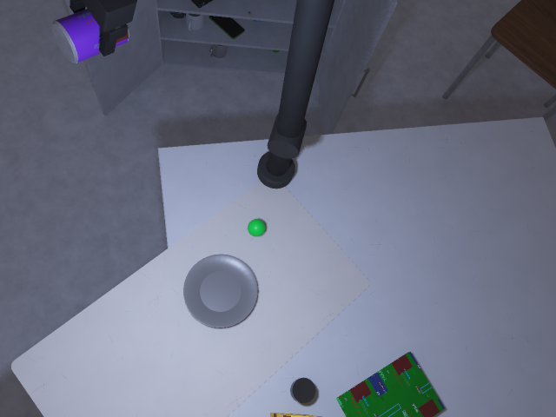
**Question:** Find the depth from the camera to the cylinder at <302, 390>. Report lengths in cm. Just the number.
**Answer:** 97.5

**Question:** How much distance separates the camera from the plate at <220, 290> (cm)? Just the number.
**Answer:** 104.2

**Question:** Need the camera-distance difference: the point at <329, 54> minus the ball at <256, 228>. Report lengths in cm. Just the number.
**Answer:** 100.7

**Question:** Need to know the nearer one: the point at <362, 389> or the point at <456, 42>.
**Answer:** point at <362, 389>

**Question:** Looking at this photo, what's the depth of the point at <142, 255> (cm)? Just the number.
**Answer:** 187.1

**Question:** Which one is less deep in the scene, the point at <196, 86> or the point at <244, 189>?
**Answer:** point at <244, 189>

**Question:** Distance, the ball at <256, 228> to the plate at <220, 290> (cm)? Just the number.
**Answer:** 15.5

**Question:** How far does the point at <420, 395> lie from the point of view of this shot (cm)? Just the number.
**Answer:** 101.9

